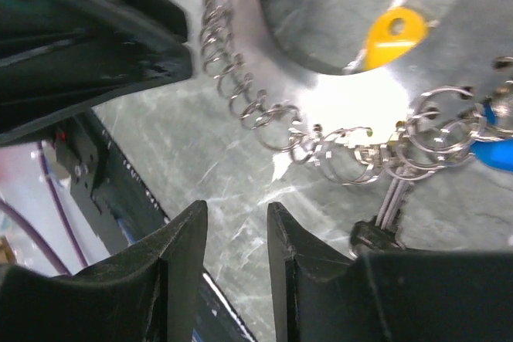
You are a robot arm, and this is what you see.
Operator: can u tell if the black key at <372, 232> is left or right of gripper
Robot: right
